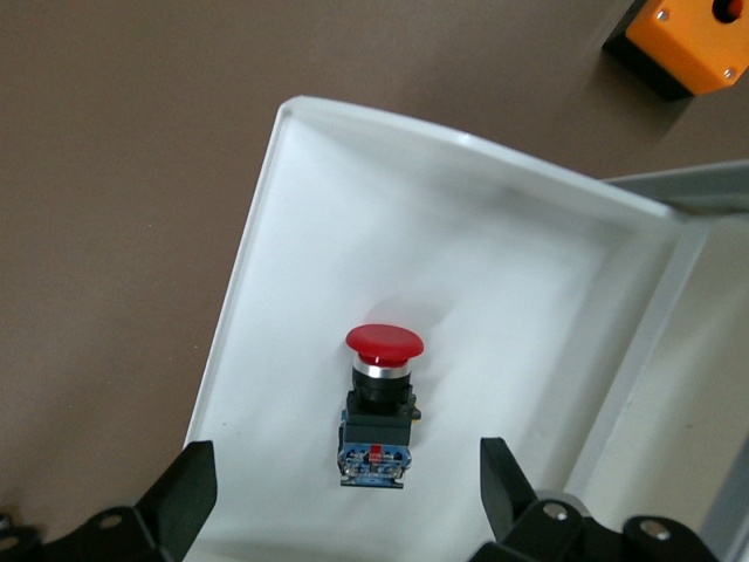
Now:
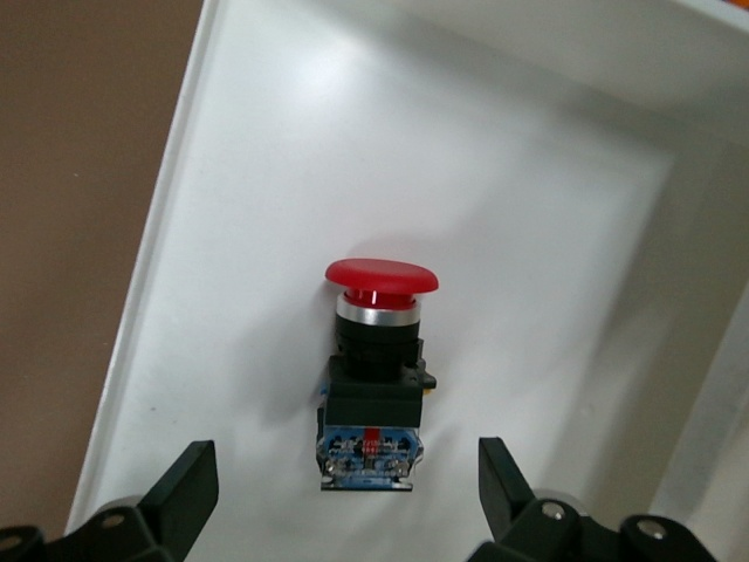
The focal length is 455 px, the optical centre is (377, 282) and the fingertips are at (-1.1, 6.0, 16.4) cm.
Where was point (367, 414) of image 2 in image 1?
[372, 436]
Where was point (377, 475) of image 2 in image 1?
[379, 477]
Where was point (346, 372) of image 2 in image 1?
[359, 406]
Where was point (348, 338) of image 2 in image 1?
[360, 384]
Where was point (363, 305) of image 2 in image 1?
[370, 363]
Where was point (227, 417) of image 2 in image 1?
[274, 431]
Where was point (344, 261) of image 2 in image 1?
[360, 330]
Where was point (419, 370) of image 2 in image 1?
[410, 405]
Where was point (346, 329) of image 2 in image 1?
[359, 378]
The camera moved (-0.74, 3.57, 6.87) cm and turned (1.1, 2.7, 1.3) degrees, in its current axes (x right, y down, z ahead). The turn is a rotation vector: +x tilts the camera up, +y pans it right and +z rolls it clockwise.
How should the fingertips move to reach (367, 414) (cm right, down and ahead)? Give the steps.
Same point in image 1: (372, 436)
Lens distortion: small
Without the rotation = (372, 436) rotated by (-1.1, -2.7, -1.3) degrees = (354, 446)
Disparity in y = 446 - 414 = 32 px
Pixels from centre = 446 - 282 = 164 px
Depth = (focal length * move down - pixels from centre * move ahead) / disparity = (455 * 3.57 - 164 * 6.87) / 32 = (1624.35 - 1126.68) / 32 = 497.67 / 32 = 15.6 cm
Right of the camera = (x - centre x) * depth / focal length = (367 - 377) * 15.6 / 455 = -0.3 cm
Down from the camera = (y - centre y) * depth / focal length = (414 - 282) * 15.6 / 455 = 4.5 cm
Offset = (right, down, depth) - fingertips = (-0.3, 4.5, 15.6) - (-1.1, 6.0, 16.4) = (0.8, -1.5, -0.8) cm
Would the fingertips close on that exact spot? maybe
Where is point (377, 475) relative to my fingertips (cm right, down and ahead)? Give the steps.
Same point in image 1: (379, 477)
Lens distortion: small, but the point shifts too little to triangulate reliably
Depth ~ 15.7 cm
Right of the camera = (x - centre x) * depth / focal length = (377 - 377) * 15.7 / 455 = 0.0 cm
Down from the camera = (y - centre y) * depth / focal length = (475 - 282) * 15.7 / 455 = 6.7 cm
Offset = (right, down, depth) - fingertips = (0.0, 6.7, 15.7) - (-1.1, 6.0, 16.4) = (1.1, 0.7, -0.7) cm
Would the fingertips close on that exact spot? yes
